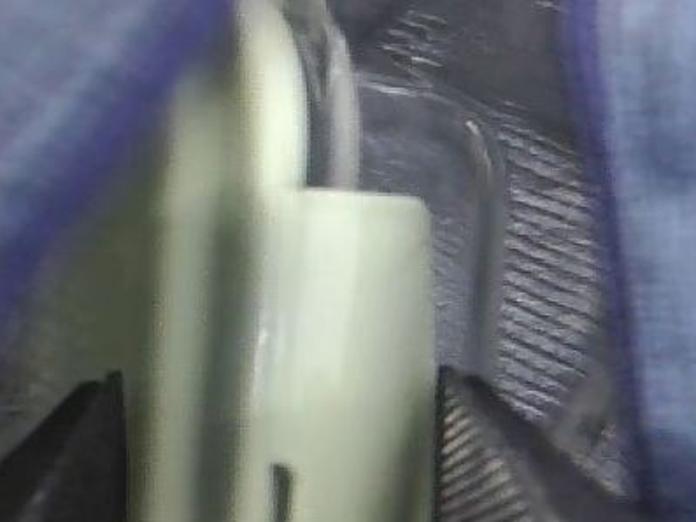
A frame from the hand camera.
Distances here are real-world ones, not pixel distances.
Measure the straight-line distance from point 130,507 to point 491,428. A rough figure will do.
2 in.
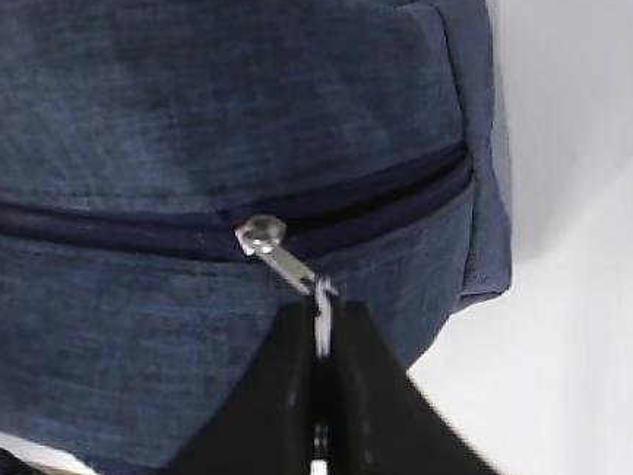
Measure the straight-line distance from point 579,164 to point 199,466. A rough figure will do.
10 in.
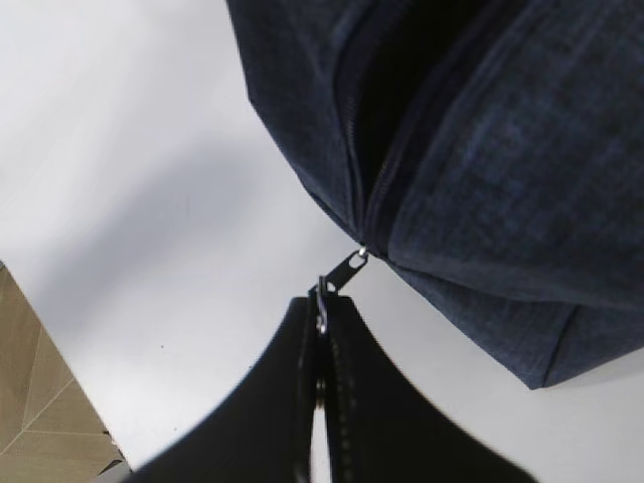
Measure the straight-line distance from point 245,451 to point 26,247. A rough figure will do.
12 in.
